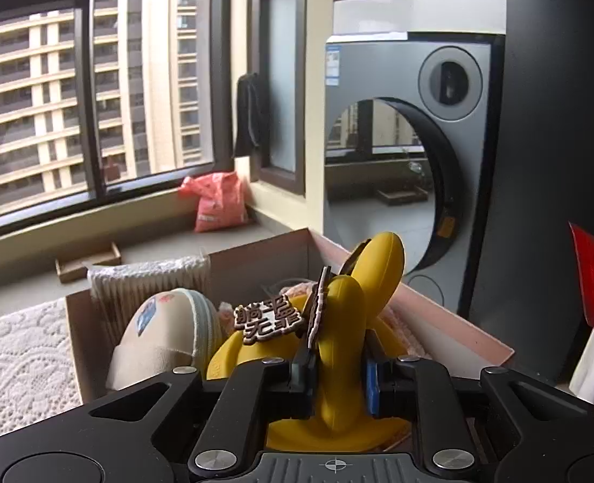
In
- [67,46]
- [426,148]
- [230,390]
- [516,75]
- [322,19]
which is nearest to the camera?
[230,390]

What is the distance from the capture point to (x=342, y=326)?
120mm

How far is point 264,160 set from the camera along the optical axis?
1.813 m

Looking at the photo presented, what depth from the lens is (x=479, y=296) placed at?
1008 millimetres

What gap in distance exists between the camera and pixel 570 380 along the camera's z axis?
0.823 m

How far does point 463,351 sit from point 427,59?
2.949ft

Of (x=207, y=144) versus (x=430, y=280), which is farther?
(x=207, y=144)

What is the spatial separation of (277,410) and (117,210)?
181.7 cm

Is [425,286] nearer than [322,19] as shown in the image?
Yes

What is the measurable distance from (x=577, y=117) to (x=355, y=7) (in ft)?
2.485

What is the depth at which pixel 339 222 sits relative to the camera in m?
1.338

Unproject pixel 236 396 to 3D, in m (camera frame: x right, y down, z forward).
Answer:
(-0.014, 0.034, 0.083)

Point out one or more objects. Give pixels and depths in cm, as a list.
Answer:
- pink box (462, 327): 20.6 cm
- yellow rubber toy (348, 321): 12.0 cm
- knitted cloth (144, 280): 24.2 cm
- washing machine (418, 148): 91.7 cm
- beige slipper (160, 331): 17.5 cm

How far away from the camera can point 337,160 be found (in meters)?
1.250

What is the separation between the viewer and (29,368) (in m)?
0.263

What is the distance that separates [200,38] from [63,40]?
68.4cm

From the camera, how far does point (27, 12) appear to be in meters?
1.194

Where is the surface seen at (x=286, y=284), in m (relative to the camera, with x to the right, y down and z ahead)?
(-0.009, 0.033, 0.316)
